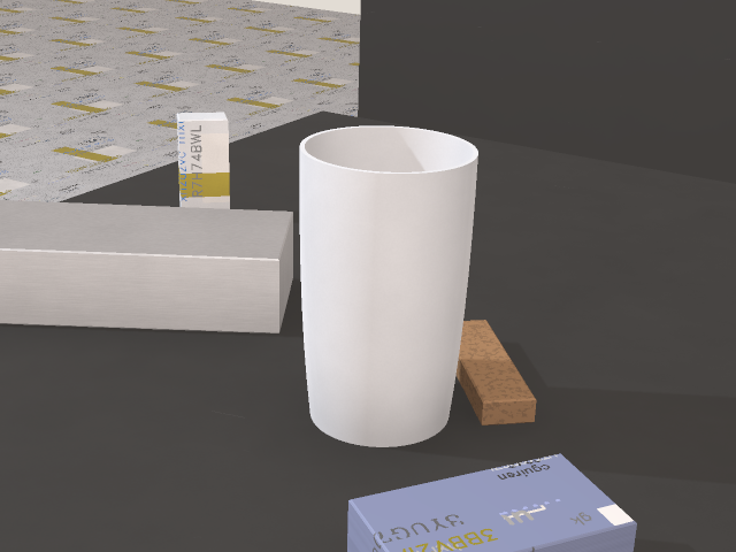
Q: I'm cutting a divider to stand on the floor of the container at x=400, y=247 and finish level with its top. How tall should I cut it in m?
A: 0.122m
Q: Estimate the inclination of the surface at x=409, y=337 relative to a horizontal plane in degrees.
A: 87°
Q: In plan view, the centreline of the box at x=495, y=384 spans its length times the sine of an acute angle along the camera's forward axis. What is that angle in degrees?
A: 81°
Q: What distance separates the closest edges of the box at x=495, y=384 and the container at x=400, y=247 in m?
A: 0.010m
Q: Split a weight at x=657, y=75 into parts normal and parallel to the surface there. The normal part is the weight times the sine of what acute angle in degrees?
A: 0°
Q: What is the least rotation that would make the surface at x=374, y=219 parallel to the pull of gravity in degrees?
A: 1°
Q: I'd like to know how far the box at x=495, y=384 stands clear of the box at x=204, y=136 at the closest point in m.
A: 0.231m
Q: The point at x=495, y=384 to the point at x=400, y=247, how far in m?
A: 0.104m
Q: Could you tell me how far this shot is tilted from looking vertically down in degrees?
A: 68°
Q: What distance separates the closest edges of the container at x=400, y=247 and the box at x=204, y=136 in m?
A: 0.247m
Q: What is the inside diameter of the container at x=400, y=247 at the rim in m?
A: 0.071m
